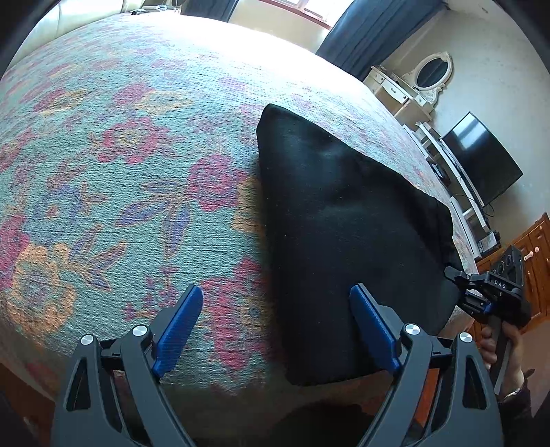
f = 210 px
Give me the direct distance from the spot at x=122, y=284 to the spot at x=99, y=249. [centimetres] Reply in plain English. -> The straight-line distance between the spot at x=122, y=284 and the spot at x=99, y=249 is 2.7 centimetres.
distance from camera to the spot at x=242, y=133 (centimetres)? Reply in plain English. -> In camera coordinates, the spot at x=242, y=133 has a depth of 20.8 centimetres.
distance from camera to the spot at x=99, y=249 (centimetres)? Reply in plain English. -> The spot at x=99, y=249 appears at a camera distance of 9.6 centimetres.
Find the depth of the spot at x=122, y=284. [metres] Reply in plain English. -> The estimated depth of the spot at x=122, y=284 from the camera is 0.094 metres.
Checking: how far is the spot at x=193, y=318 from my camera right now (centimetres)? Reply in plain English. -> The z-distance from the camera to the spot at x=193, y=318 is 9.4 centimetres.
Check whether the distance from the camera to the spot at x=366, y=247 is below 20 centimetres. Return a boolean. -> true
